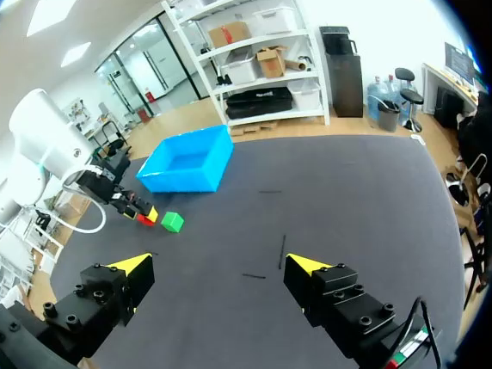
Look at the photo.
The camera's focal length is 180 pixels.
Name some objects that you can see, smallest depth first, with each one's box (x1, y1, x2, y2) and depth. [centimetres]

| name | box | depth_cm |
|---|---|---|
| green cube | [161, 212, 184, 233] | 35.2 |
| blue plastic bin | [136, 125, 233, 193] | 51.2 |
| black cabinet | [326, 53, 363, 117] | 110.9 |
| cardboard box | [256, 46, 286, 78] | 118.4 |
| white metal shelf | [213, 70, 317, 95] | 126.0 |
| clear plastic storage box | [287, 79, 321, 110] | 138.8 |
| white metal shelf | [228, 106, 324, 126] | 158.3 |
| black fabric bag | [226, 87, 292, 119] | 171.2 |

